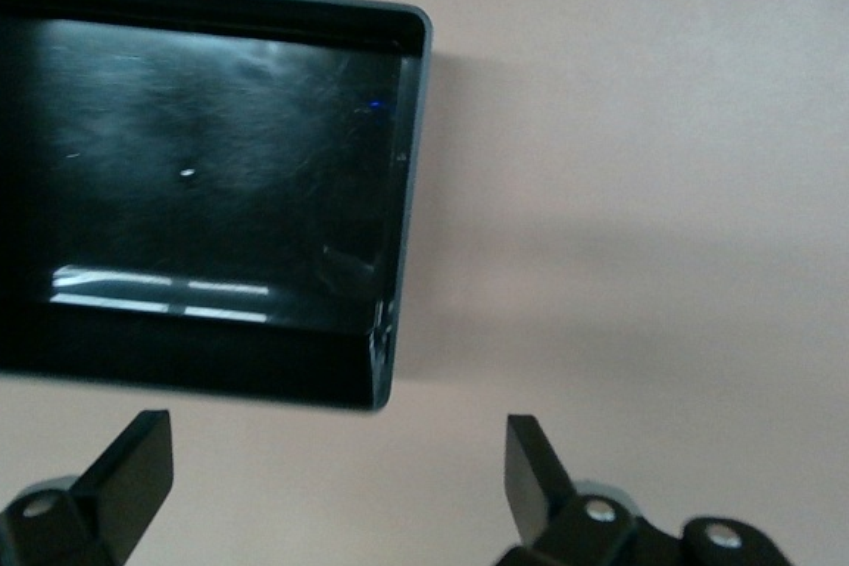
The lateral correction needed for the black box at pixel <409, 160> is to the right.
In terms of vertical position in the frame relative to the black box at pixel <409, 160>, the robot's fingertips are further down.
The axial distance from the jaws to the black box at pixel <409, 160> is 181 mm.
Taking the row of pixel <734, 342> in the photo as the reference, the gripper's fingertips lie below it.
